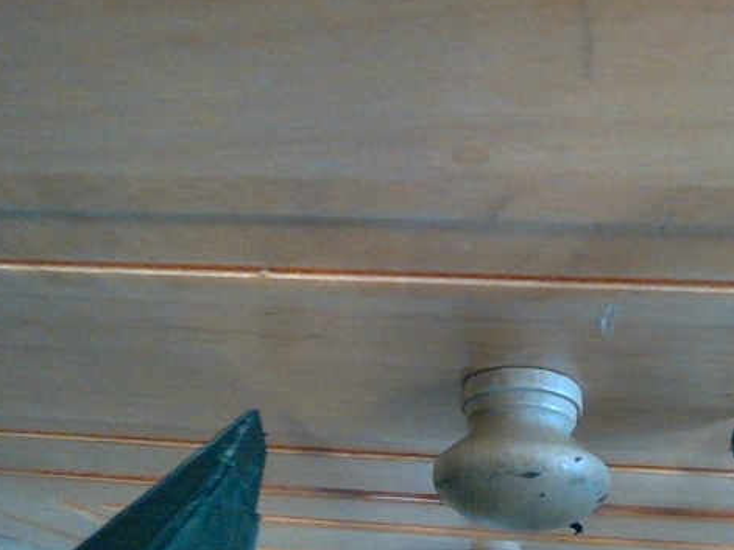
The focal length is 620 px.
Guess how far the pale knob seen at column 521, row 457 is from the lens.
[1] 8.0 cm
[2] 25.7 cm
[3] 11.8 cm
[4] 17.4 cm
1
